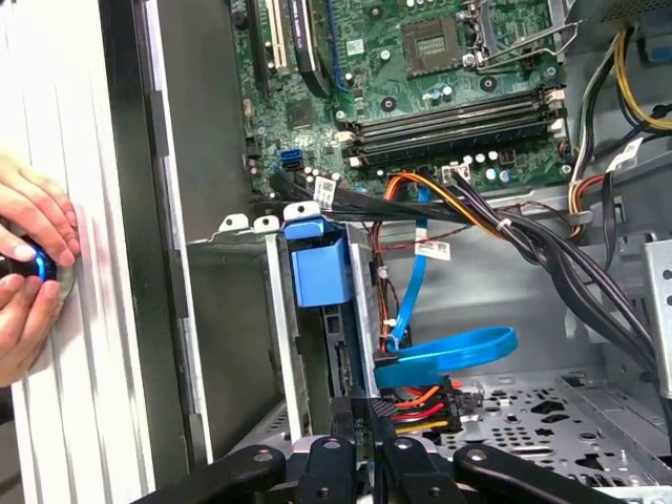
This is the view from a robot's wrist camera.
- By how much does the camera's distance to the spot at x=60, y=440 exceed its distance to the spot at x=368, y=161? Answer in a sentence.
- Along the optical axis, the spot at x=60, y=440 is offset behind the spot at x=368, y=161 by 0.098 metres.
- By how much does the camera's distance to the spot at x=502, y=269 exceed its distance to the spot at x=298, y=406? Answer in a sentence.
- Along the optical axis, the spot at x=502, y=269 is offset behind the spot at x=298, y=406 by 0.127 metres.
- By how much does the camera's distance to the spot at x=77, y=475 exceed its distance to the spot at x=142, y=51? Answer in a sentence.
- Along the optical axis, the spot at x=77, y=475 is offset behind the spot at x=142, y=51 by 0.206 metres.
